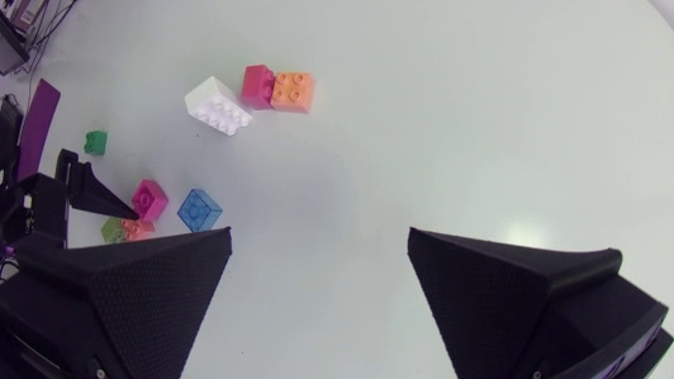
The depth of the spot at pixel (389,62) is 23.8 cm.
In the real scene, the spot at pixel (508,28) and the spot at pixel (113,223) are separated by 48.0 cm, point to point.
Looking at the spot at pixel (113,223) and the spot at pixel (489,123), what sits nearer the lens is the spot at pixel (489,123).
